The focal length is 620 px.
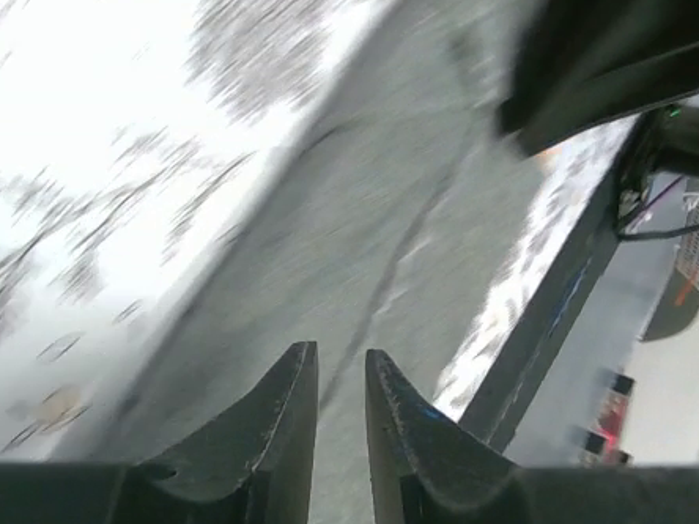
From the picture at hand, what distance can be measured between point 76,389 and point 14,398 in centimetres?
1.4

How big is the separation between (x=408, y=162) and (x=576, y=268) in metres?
0.31

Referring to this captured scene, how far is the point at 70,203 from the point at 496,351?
1.012ft

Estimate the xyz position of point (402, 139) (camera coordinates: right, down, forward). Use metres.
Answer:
(0.018, -0.042, 0.212)

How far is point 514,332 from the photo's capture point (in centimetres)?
40.2

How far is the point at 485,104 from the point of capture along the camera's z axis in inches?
10.13

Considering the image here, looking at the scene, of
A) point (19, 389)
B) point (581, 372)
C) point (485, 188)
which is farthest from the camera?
point (581, 372)

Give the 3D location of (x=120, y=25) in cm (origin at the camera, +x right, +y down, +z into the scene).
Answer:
(-4.5, -4.6, 12.1)

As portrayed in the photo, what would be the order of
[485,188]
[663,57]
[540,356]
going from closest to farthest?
[663,57], [485,188], [540,356]

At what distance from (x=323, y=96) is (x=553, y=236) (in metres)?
0.27

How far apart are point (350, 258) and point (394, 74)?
0.06 metres

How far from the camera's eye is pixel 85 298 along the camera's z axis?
0.13 m

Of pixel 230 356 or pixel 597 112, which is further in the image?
pixel 597 112

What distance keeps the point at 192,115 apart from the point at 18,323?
58 mm

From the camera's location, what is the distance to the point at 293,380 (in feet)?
0.38

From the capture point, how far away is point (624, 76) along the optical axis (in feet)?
0.80

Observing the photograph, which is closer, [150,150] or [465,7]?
[150,150]

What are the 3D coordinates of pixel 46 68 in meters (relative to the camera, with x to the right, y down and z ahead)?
(-0.055, -0.035, 0.112)

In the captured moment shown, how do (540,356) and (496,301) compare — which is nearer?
(496,301)

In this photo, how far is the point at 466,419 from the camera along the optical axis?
0.38 m

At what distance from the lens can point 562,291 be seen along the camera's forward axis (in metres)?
0.48

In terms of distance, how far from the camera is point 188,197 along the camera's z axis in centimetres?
14.8

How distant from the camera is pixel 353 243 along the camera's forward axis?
201 mm
